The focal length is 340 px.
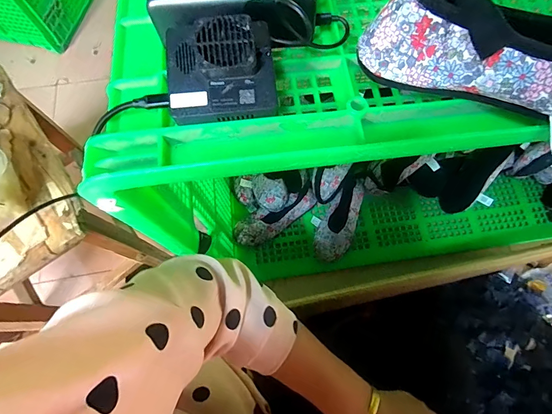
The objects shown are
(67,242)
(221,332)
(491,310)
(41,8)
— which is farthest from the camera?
(41,8)

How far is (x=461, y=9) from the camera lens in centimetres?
19.8

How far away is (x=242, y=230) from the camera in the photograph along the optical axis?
2.757ft

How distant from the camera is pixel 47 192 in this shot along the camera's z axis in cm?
49.1

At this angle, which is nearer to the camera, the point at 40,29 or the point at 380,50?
the point at 380,50

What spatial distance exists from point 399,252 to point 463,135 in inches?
26.06

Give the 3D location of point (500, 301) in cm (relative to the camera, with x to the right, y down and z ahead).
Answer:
(54.6, 22.8, 80.4)

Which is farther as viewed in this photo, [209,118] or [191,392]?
[191,392]

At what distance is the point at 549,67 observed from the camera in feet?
0.693

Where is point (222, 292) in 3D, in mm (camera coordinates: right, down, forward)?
(-46, 75, 311)

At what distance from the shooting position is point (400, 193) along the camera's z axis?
89.5 centimetres

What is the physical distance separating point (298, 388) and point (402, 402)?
117mm

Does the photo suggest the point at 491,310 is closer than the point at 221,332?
No

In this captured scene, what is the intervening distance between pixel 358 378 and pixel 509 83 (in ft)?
0.977

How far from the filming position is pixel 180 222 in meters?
0.445

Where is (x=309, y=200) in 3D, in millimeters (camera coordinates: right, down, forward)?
(89, -19, 868)

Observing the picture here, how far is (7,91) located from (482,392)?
107.5 centimetres

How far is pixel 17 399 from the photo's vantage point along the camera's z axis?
0.460ft

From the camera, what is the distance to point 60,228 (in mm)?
470

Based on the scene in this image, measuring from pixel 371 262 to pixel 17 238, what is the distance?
2.327 feet

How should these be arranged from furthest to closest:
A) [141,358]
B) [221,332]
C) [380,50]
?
[221,332], [380,50], [141,358]

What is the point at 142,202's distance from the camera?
332mm

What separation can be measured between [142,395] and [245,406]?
0.940 feet
